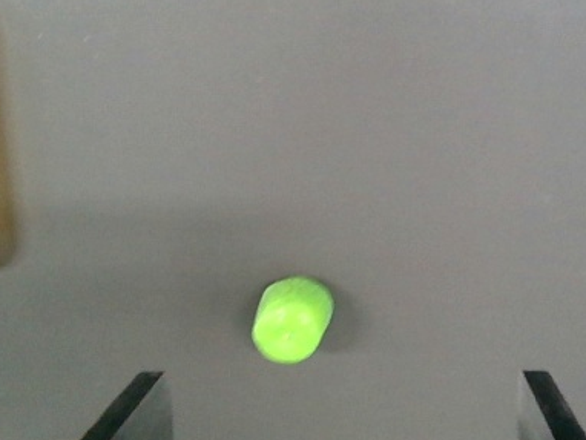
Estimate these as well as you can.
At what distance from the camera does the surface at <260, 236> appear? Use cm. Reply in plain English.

The estimated depth of the surface at <260, 236> from the camera is 60 centimeters.

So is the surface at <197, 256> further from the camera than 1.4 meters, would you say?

No.

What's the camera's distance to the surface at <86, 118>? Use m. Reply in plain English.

Along the camera's viewing axis, the surface at <86, 118> is 0.59 meters out.

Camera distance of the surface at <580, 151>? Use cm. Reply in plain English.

The camera is separated from the surface at <580, 151> by 52 centimeters.

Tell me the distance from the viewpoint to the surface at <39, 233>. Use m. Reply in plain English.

Seen from the camera, the surface at <39, 233> lies at a depth of 0.63 meters.

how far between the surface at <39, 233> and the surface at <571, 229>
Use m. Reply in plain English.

As the crow flies, the surface at <39, 233> to the surface at <571, 229> is 0.53 meters.

